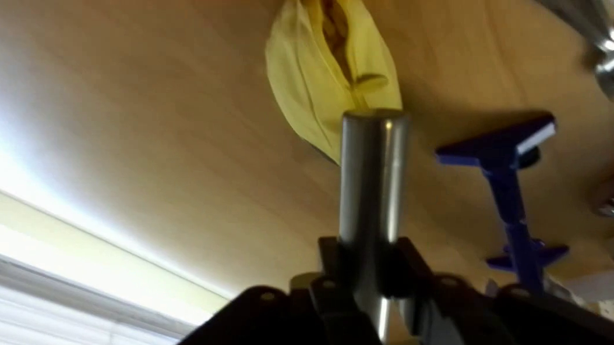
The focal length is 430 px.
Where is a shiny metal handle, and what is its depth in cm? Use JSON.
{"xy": [376, 127], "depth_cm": 13.4}
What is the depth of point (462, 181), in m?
0.445
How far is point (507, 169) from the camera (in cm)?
36.1
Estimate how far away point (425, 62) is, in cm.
32.0
